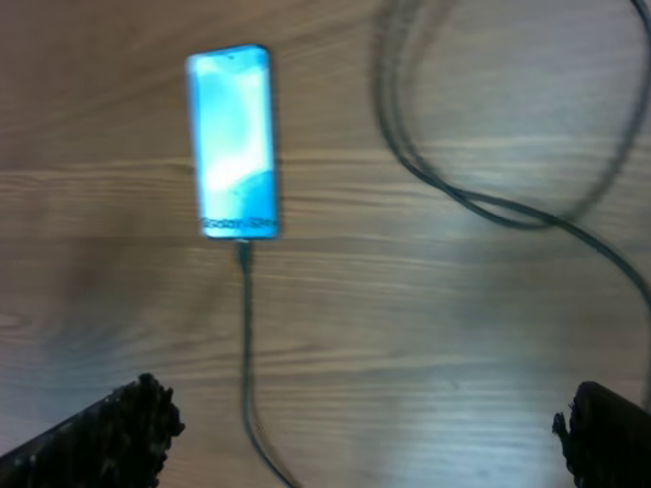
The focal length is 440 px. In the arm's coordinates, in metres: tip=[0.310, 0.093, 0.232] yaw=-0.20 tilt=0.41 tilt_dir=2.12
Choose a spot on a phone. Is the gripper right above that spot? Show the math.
Phone: pixel (227, 72)
Where the gripper would land: (470, 248)
Gap right in the picture: about -0.202 m
Gap up in the picture: about 0.138 m
Picture right, in the arm's axes = (cos(yaw), sin(yaw)) = (cos(-0.20), sin(-0.20)) = (0.980, -0.199)
Picture up, in the arm's axes = (-sin(yaw), cos(yaw)) = (0.199, 0.980)
Move = gap right * picture right + gap up * picture up = -0.202 * (0.980, -0.199) + 0.138 * (0.199, 0.980) = (-0.170, 0.175) m
New position = tip + move = (0.310, 0.093) + (-0.170, 0.175) = (0.140, 0.268) m
Length of the move = sqrt((-0.170)^2 + 0.175^2) = 0.244 m
Lined up (within 0.02 m)? 0.244 >= 0.02, so no
